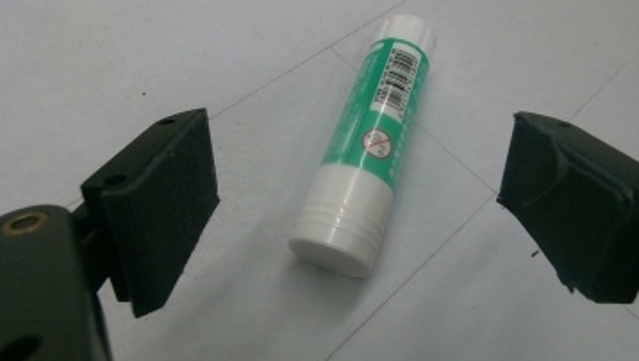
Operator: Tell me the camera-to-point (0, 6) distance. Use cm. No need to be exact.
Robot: Around 18cm
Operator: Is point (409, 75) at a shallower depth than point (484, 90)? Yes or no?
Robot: Yes
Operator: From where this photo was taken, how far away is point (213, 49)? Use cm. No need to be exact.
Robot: Around 17cm
